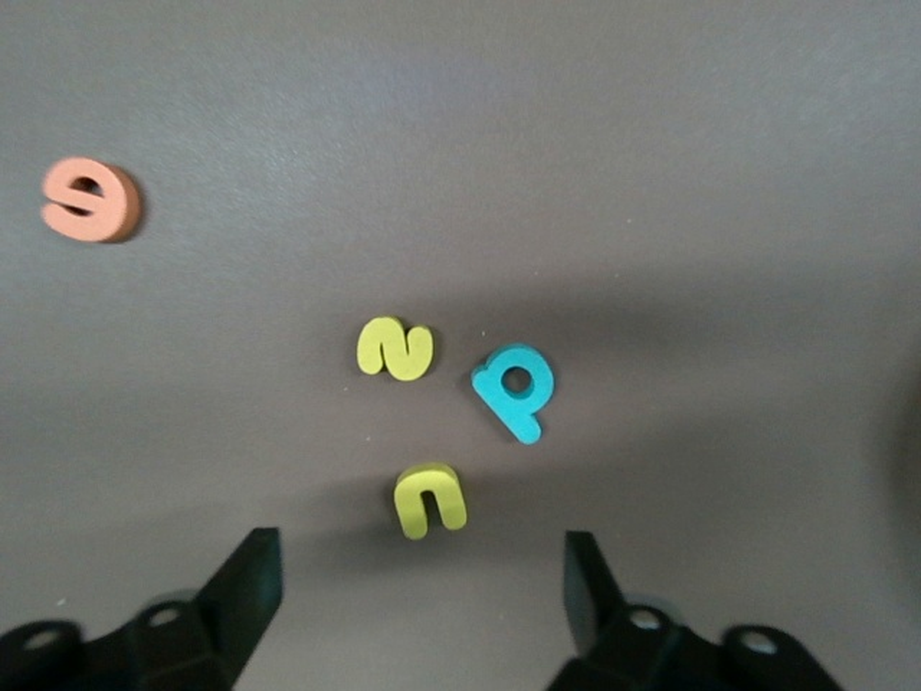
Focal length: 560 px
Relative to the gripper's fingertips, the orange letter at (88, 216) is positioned 4.3 inches to the left, 3.9 inches up and 1.1 inches forward.
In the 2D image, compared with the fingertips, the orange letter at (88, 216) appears higher.
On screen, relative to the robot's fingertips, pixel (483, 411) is higher.
